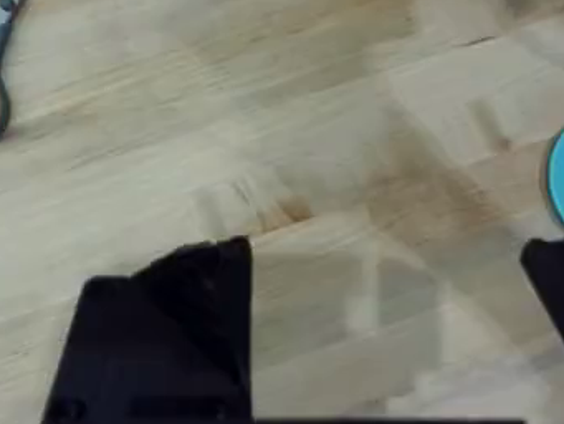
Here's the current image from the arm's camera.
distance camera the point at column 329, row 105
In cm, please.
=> 46.6 centimeters
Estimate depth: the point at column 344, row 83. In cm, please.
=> 46.9 centimeters
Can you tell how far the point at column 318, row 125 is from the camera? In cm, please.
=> 46.2 centimeters
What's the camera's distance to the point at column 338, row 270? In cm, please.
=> 44.6 centimeters
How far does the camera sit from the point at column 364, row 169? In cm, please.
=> 46.0 centimeters
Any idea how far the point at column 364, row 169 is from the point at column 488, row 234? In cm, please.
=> 10.4 centimeters
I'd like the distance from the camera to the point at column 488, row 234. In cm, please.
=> 46.1 centimeters
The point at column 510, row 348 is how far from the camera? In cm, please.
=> 44.9 centimeters
